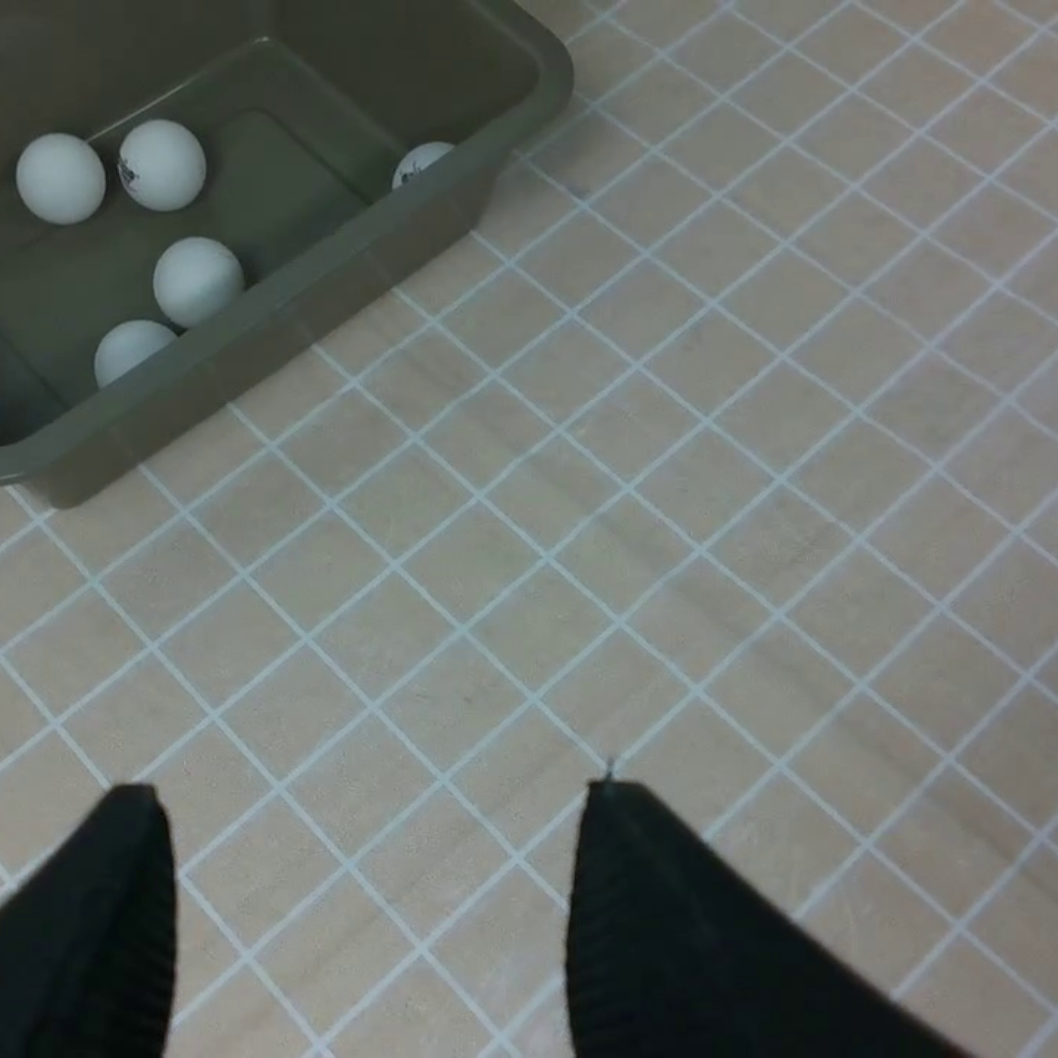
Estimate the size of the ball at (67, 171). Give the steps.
True size ~ 3.9 cm
Opposite edges: (30, 209), (91, 148)
Apparent size = sqrt((91 - 30)**2 + (209 - 148)**2) = 86 px
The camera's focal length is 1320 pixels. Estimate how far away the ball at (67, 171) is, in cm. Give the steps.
Distance from the camera = focal length * true size / apparent size = 1320 * 3.9 / 86 = 59.9 cm
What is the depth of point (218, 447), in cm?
56.8
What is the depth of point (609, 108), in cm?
64.7
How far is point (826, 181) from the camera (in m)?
0.619
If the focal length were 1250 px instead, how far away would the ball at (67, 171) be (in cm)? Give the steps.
Distance from the camera = focal length * true size / apparent size = 1250 * 3.9 / 86 = 56.7 cm
